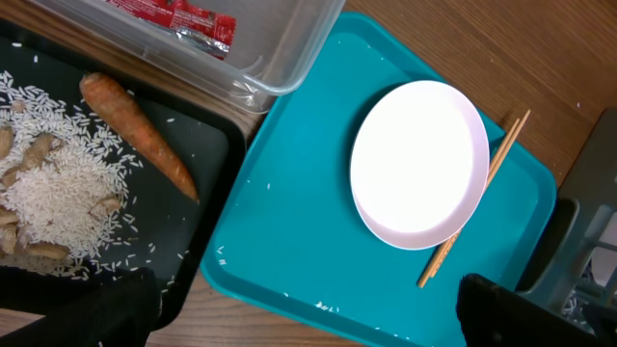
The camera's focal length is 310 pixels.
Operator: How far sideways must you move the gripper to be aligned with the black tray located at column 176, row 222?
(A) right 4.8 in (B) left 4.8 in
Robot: B
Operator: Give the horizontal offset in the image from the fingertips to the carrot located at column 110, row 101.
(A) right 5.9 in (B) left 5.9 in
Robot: B
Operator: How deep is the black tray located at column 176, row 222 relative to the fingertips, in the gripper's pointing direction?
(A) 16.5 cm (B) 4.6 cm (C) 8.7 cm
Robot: A
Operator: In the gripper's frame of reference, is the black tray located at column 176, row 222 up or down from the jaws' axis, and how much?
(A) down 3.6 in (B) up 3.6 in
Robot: A
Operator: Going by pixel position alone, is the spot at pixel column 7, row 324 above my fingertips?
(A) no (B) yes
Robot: A
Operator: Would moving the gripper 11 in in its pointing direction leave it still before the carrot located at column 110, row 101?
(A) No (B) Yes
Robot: A
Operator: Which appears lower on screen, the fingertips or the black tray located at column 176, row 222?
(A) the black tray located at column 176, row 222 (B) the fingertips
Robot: B
